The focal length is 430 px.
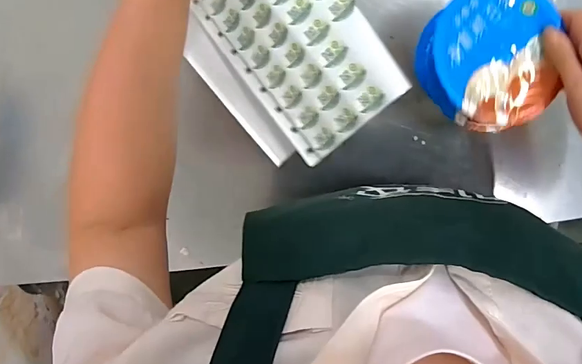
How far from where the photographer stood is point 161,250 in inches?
12.97

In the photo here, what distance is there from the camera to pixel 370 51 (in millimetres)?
284

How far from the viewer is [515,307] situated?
7.97 inches

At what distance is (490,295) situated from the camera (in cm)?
20.9

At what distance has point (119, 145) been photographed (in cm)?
26.8

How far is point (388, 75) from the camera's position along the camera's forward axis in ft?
0.935

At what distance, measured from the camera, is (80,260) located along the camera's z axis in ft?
0.880

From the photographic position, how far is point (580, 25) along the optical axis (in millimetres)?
252

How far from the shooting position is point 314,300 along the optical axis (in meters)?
0.218
